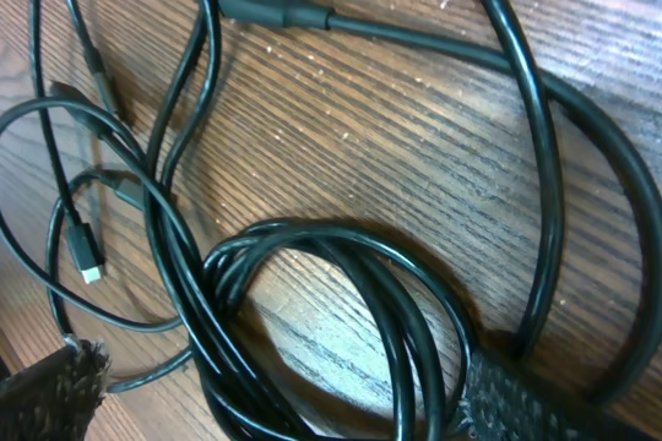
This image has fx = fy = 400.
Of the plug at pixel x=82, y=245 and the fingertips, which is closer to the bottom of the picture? The fingertips
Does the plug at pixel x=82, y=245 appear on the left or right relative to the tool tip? Left
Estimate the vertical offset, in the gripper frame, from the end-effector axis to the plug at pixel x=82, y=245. Down: 0.022 m
